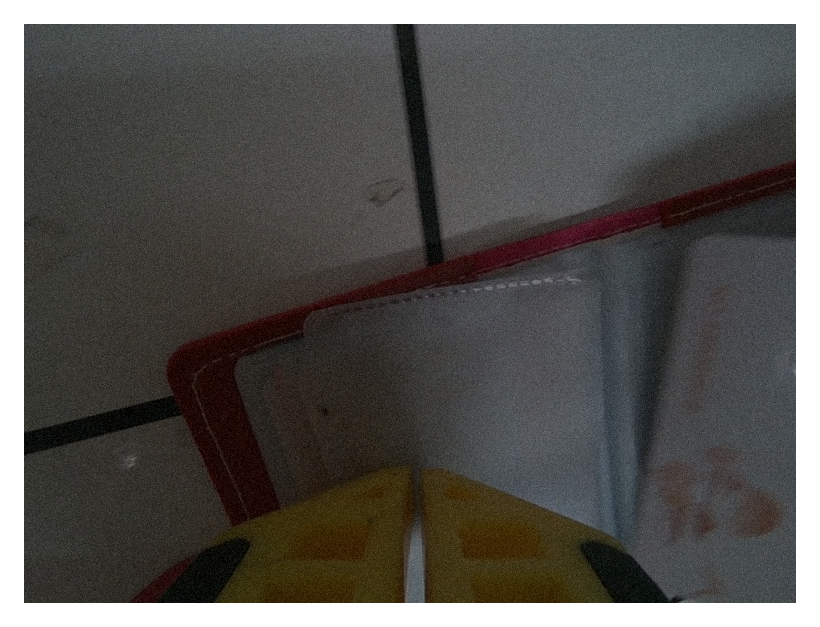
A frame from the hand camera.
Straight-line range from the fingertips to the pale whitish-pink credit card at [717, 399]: 74 mm.
